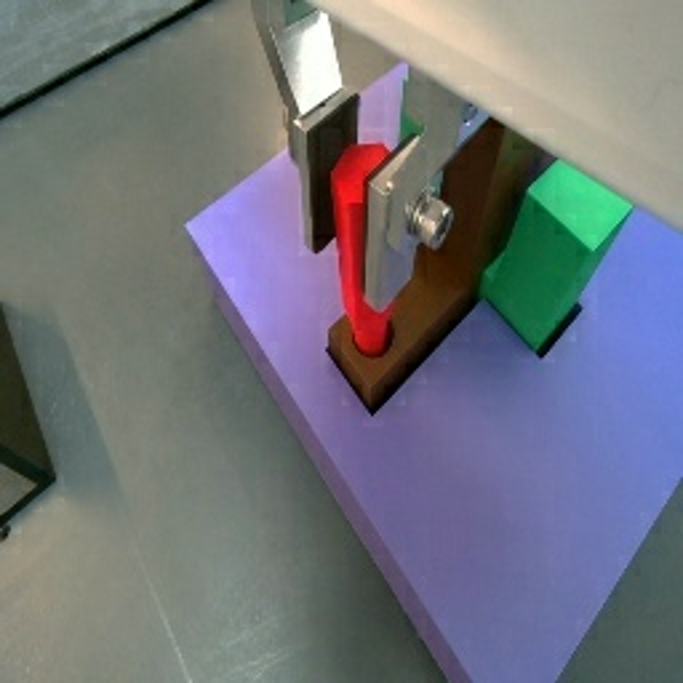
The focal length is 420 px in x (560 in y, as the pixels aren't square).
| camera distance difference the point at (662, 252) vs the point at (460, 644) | 63 millimetres |
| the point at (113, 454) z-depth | 239 millimetres |
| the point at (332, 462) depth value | 183 millimetres |
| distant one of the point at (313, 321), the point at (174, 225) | The point at (174, 225) |
